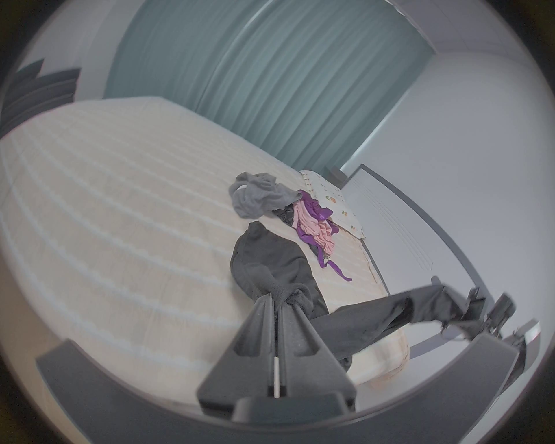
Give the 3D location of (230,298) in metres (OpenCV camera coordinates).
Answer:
(-0.089, 0.148, 0.263)

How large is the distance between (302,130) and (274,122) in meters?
0.30

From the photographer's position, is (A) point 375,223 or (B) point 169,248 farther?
(A) point 375,223

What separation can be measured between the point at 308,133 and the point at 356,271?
4.602 feet

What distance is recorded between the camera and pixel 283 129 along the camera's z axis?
139.6 centimetres

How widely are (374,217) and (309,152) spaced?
103.0 cm

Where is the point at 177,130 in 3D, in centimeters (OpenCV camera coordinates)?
(-50.5, -46.5, 60.3)

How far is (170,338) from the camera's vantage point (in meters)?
0.16

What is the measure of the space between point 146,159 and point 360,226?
3.946 ft

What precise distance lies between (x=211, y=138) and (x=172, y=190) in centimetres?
58.5

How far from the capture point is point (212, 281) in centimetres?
26.6

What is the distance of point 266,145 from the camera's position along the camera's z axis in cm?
149.4

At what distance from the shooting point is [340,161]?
5.377 feet

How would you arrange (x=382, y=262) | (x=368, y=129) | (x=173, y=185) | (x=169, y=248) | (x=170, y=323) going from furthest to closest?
(x=368, y=129) → (x=382, y=262) → (x=173, y=185) → (x=169, y=248) → (x=170, y=323)

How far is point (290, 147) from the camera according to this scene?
59.70 inches

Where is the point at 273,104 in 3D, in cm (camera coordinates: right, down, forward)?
(-2.9, -115.1, 123.4)

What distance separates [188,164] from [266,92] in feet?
4.16

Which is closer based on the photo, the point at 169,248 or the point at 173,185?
the point at 169,248

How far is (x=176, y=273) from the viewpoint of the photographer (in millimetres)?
232

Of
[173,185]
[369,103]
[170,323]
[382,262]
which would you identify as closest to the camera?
[170,323]

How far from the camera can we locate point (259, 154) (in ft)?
3.51

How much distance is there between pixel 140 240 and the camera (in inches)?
8.77
